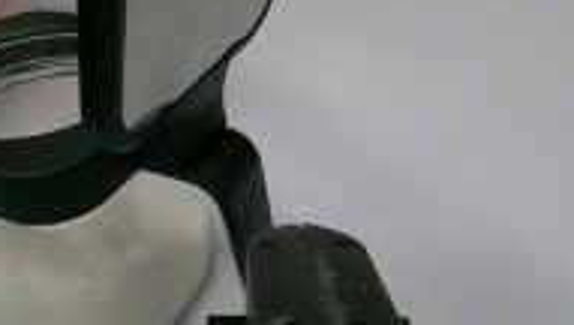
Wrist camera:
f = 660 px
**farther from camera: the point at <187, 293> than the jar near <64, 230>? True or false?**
True

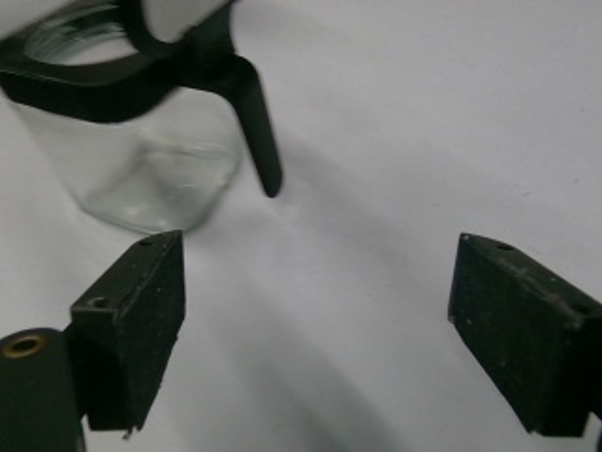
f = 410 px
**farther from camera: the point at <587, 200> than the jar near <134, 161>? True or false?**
False

